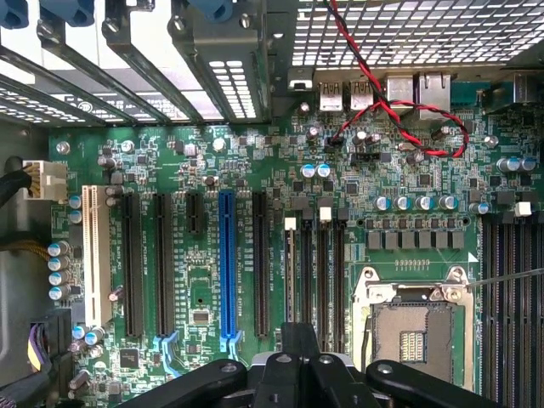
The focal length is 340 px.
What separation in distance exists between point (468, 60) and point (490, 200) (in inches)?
3.54

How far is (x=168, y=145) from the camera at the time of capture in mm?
213

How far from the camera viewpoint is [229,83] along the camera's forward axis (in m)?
0.138

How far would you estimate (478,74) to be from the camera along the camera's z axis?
0.184m

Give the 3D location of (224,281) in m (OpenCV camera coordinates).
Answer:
(-0.029, 0.046, 0.206)

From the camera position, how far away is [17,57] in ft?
0.371

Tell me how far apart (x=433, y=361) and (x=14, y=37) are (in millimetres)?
262

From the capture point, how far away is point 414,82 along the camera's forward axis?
0.607ft

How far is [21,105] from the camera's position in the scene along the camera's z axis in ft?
0.544

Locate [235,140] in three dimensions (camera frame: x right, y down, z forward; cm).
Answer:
(-2.3, -4.3, 21.3)

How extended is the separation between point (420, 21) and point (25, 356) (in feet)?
0.892

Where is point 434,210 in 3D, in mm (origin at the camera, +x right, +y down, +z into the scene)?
(104, 2, 211)

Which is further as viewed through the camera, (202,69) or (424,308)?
(424,308)

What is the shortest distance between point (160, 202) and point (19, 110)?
0.284ft

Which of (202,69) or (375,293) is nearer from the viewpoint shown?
(202,69)

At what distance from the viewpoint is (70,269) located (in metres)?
0.215

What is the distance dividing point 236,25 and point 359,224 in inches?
5.74

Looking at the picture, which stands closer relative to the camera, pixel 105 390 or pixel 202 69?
pixel 202 69

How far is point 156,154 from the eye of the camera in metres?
0.214

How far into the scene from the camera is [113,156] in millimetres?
214

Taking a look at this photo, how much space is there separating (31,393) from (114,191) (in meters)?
0.109
